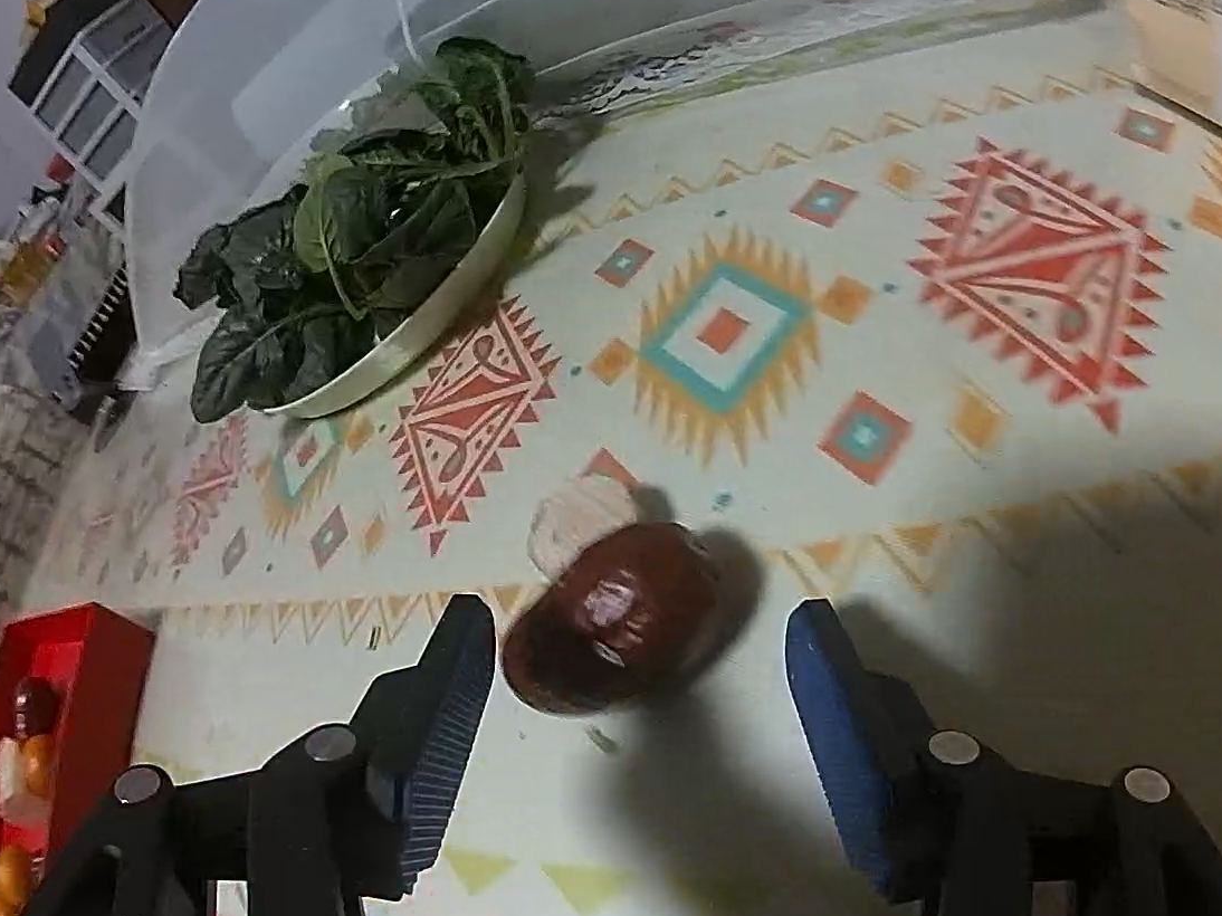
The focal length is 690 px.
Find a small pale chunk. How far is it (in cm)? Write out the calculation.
Pixel: (575, 518)
Opposite edges: (527, 554), (626, 484)
Span in the image = √((626 - 527)² + (554 - 484)²) = 121 px
True span ≈ 2.9 cm
Distance = focal length × true span / span in the image = 690 × 2.9 / 121 = 16.5 cm
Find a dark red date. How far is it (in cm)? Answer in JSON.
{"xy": [612, 631], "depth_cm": 12.6}
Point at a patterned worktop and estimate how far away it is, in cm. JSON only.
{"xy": [1038, 445], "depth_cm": 13.1}
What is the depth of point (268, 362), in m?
0.25
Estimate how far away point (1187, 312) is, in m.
0.12
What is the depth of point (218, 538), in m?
0.27
